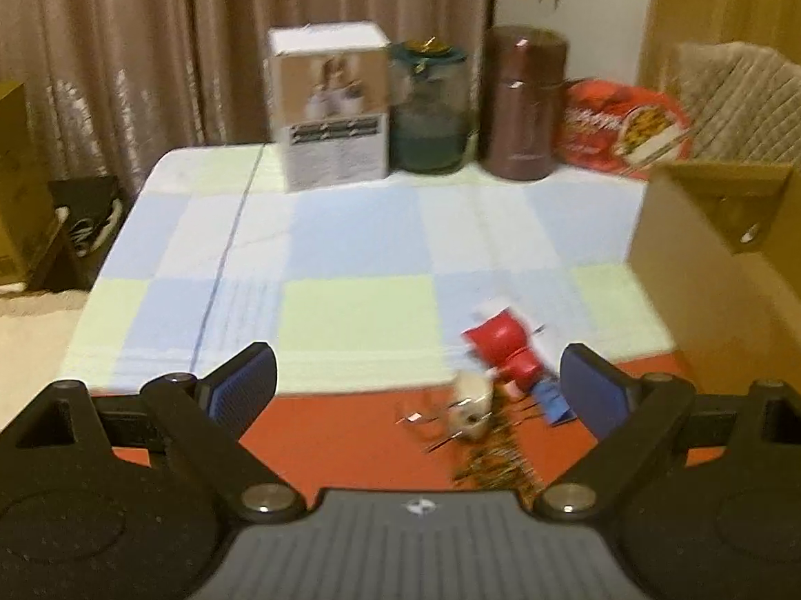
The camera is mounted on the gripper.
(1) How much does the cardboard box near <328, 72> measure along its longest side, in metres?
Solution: 0.20 metres
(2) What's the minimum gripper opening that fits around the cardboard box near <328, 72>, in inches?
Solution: 6 inches
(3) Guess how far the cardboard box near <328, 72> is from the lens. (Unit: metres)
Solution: 0.57 metres
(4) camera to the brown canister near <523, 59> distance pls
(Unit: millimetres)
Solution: 605 millimetres
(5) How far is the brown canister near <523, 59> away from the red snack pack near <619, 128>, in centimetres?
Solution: 19 centimetres
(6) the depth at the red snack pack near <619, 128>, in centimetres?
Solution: 69 centimetres
